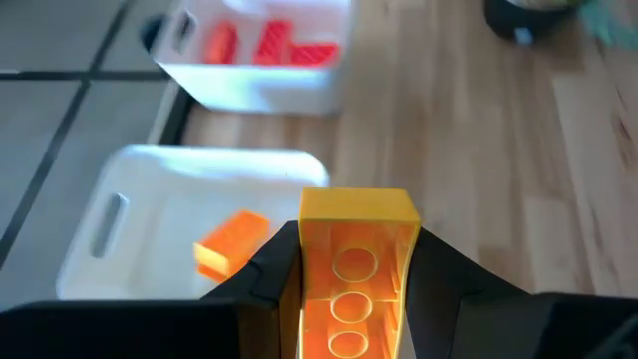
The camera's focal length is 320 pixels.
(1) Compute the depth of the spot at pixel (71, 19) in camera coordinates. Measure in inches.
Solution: 78.7 inches.
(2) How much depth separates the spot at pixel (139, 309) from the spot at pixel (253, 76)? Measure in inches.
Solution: 11.1 inches.
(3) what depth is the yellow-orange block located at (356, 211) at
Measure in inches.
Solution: 3.5 inches.
